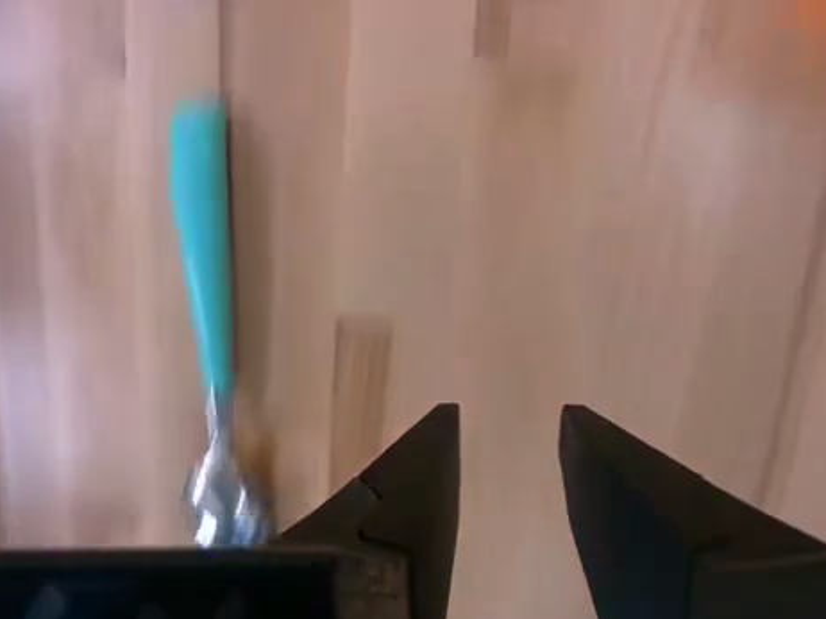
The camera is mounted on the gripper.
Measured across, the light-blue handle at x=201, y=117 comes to 0.8 inches.
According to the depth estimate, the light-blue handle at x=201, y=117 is 8.6 inches from the camera.
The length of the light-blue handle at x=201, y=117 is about 4.2 inches.
